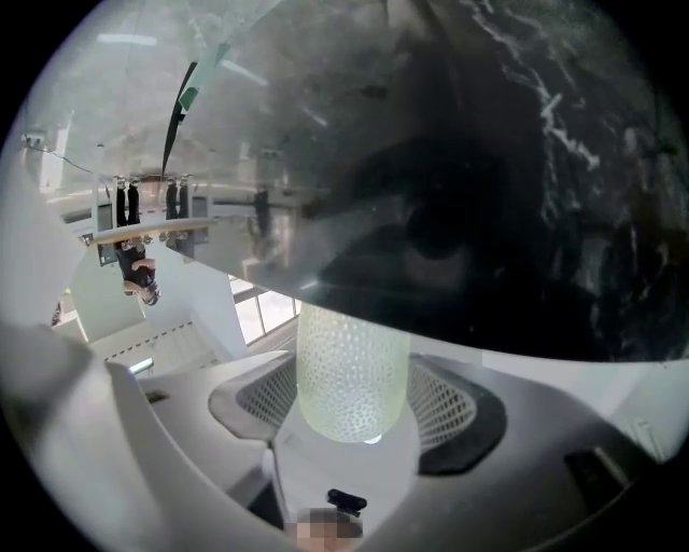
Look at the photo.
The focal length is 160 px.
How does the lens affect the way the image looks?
The wide fisheye lens bends the scene and leaves black corners around a round view.
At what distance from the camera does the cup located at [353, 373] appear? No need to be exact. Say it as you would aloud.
Seventy-eight millimetres.
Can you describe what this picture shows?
A wide-angle, upside-down view of a gripper around a pale, textured see-through vessel by a dark, shiny marbled surface, with a person standing in a bright room in the background.
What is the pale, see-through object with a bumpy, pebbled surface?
A textured cup or glass
